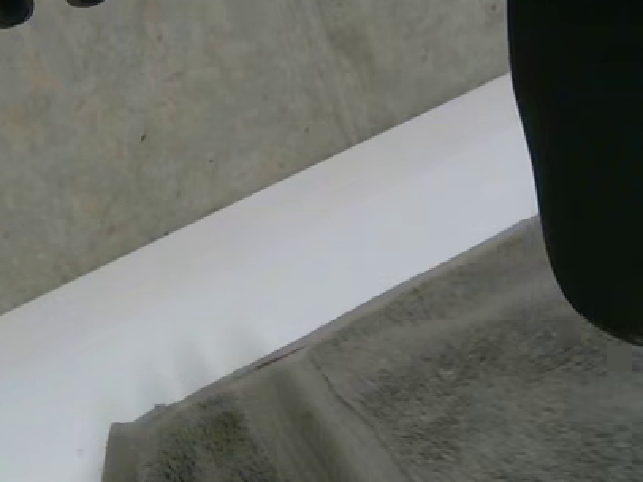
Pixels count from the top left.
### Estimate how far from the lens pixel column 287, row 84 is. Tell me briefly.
Pixel column 287, row 84 has a depth from the camera of 25 in.

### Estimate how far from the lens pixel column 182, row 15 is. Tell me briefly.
Pixel column 182, row 15 has a depth from the camera of 23 in.

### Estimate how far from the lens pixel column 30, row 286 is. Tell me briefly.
Pixel column 30, row 286 has a depth from the camera of 23 in.

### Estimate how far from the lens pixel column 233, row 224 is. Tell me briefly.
Pixel column 233, row 224 has a depth from the camera of 23 in.

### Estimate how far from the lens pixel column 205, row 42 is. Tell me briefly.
Pixel column 205, row 42 has a depth from the camera of 23 in.

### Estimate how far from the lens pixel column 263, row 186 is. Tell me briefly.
Pixel column 263, row 186 has a depth from the camera of 26 in.

